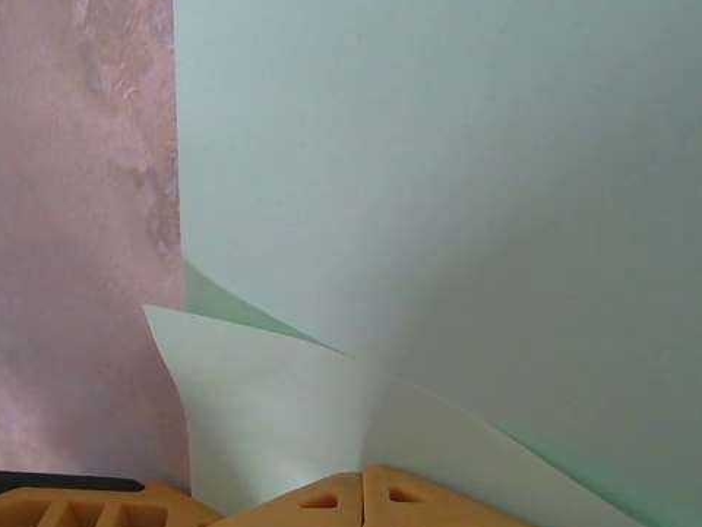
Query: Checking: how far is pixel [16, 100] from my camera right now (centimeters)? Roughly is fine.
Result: About 13 cm.
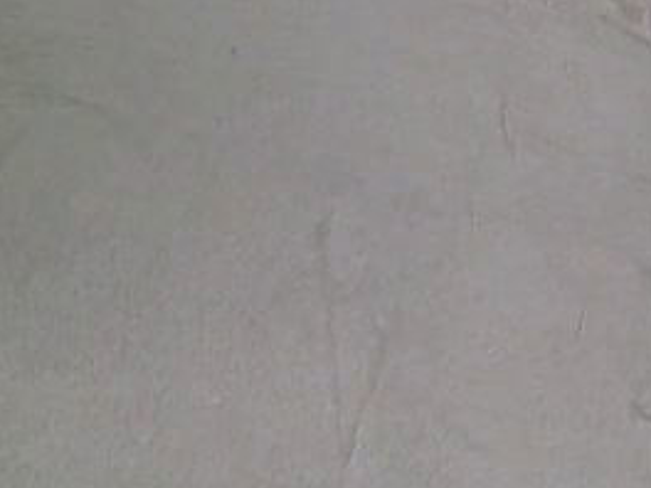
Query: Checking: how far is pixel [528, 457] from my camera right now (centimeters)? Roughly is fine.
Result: About 26 cm.
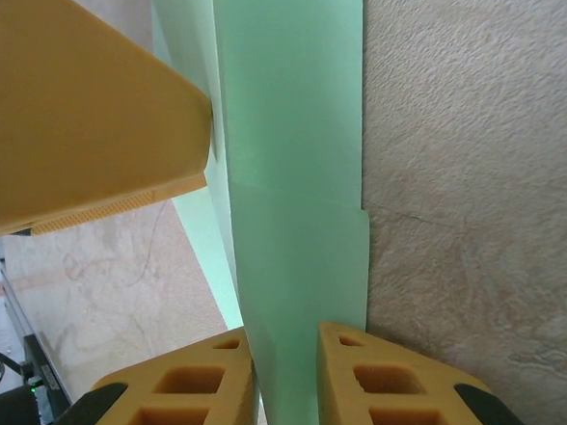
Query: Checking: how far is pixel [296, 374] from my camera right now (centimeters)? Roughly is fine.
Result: About 9 cm.
